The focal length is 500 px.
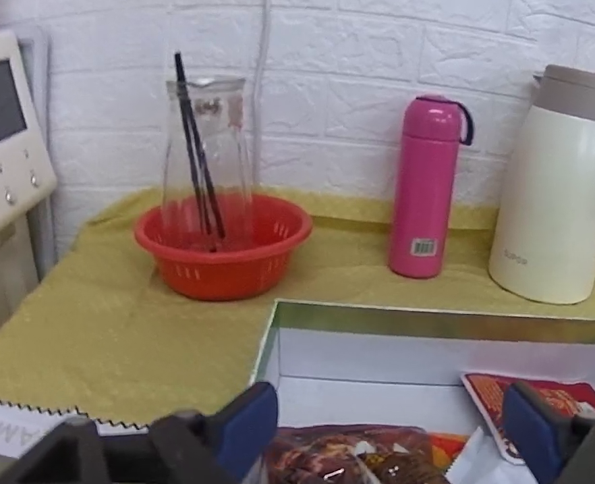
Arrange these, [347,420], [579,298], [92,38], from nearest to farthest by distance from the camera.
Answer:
[347,420] → [579,298] → [92,38]

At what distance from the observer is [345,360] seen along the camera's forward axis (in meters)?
0.370

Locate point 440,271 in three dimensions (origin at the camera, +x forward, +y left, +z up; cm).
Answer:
(56.6, -16.5, -3.3)

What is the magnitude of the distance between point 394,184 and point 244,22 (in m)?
0.268

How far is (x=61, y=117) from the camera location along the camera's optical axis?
0.606 m

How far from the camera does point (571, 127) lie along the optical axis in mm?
448

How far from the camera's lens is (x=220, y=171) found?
48.4 centimetres

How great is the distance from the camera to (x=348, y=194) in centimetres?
61.3

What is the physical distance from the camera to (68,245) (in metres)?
0.677

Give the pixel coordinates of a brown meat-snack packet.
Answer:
(348, 468)

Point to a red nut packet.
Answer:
[550, 399]

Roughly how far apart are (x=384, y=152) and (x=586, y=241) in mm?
257

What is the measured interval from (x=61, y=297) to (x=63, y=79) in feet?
0.953

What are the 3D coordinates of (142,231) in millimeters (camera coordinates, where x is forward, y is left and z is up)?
(496, 159, 11)

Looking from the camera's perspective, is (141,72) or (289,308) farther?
(141,72)

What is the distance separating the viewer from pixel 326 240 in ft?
2.008

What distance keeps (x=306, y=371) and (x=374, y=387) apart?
0.054 m

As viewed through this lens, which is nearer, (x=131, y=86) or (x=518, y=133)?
(x=518, y=133)

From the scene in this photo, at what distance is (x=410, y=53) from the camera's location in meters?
0.540
